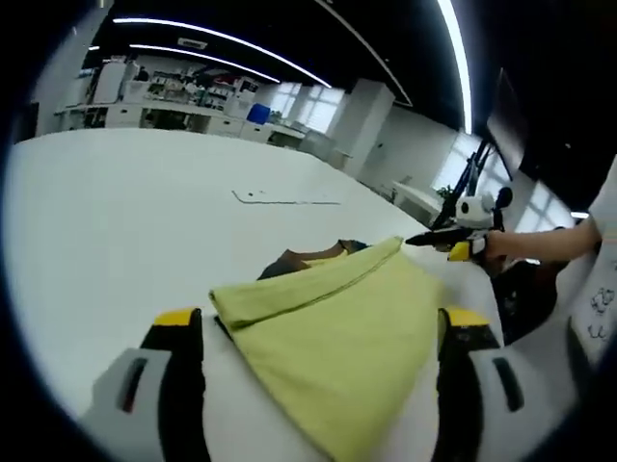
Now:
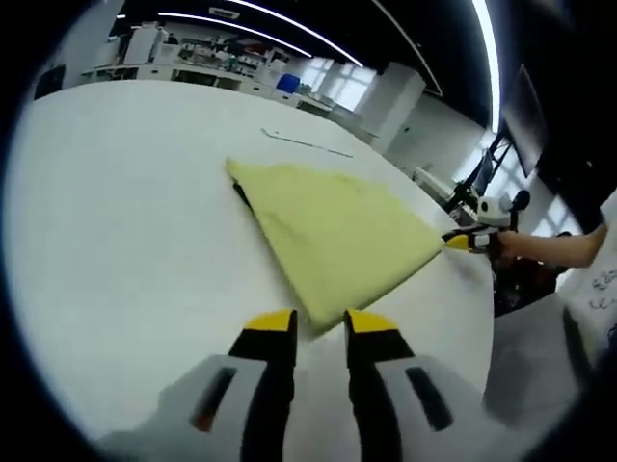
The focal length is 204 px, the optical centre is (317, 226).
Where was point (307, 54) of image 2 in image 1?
[275, 80]
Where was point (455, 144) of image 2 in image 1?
[430, 152]
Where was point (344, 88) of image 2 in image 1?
[314, 110]
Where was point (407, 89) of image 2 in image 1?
[377, 104]
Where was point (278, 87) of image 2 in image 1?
[248, 118]
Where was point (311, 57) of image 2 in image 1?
[280, 82]
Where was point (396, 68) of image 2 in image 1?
[365, 85]
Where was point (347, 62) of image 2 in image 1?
[315, 84]
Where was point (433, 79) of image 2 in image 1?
[402, 91]
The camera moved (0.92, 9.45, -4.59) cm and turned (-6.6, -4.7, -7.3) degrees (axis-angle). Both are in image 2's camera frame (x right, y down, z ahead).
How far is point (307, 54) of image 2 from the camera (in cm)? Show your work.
Same point in image 1: (275, 80)
Lens distortion: too large to triangulate
Depth ~ 545.7 cm
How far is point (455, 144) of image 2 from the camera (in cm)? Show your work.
Same point in image 1: (430, 152)
Lens distortion: too large to triangulate
Depth ~ 382.3 cm
